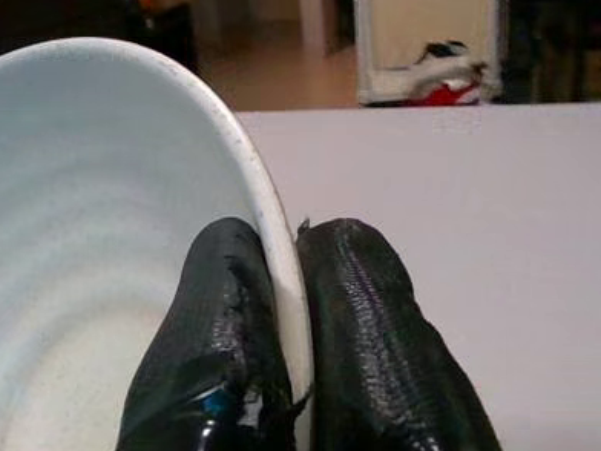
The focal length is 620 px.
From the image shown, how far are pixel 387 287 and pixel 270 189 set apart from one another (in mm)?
23

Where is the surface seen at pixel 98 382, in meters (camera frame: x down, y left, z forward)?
(0.035, 0.045, 0.137)

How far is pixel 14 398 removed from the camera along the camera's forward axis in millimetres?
147

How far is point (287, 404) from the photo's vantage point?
0.210 ft

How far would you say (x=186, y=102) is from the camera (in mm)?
102

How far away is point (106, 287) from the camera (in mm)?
145

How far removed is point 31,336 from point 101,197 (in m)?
0.040

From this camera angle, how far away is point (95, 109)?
0.434 feet

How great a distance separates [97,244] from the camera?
147 mm

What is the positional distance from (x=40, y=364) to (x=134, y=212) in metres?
0.046

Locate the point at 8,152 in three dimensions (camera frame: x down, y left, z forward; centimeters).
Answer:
(-1.8, 7.3, 14.7)

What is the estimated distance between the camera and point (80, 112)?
135mm

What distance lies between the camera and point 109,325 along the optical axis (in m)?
0.141

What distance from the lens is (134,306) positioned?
0.139 meters

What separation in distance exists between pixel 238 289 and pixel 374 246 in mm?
23

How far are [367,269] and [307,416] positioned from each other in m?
0.020

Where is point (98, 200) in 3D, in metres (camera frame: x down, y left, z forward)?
(-0.006, 0.048, 0.145)
